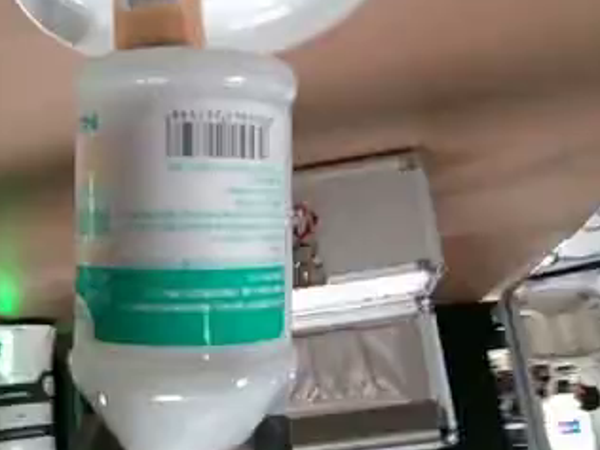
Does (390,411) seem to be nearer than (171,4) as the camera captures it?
No

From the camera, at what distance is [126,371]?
0.128m

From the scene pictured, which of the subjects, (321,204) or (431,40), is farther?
(321,204)

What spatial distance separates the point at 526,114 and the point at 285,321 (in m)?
0.581

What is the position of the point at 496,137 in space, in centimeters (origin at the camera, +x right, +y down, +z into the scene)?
(18.6, -8.4, 72.3)

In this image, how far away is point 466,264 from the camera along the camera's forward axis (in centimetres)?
139.4

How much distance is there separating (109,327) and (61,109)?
16.57 inches

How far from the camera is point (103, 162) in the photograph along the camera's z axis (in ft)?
0.439

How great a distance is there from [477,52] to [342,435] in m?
0.485

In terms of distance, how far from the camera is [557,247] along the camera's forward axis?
1.353 metres

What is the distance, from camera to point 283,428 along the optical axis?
5.47 inches

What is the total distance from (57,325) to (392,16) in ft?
3.634

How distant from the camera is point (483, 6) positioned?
0.474 metres

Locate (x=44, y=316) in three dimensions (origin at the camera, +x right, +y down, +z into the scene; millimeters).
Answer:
(-460, 164, 1291)

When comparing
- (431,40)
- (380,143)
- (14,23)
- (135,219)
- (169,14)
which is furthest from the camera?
(380,143)

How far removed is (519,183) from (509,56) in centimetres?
36.3

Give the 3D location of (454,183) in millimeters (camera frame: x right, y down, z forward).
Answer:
(172, -48, 848)

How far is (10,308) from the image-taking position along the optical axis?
1.192m

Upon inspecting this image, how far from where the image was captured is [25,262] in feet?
3.002

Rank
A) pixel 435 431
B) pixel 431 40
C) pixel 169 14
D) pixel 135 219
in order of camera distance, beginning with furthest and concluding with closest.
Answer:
pixel 435 431 > pixel 431 40 > pixel 169 14 > pixel 135 219

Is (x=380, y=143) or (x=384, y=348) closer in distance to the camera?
(x=380, y=143)

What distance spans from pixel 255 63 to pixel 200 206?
2.9 centimetres

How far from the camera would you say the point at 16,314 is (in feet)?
4.054
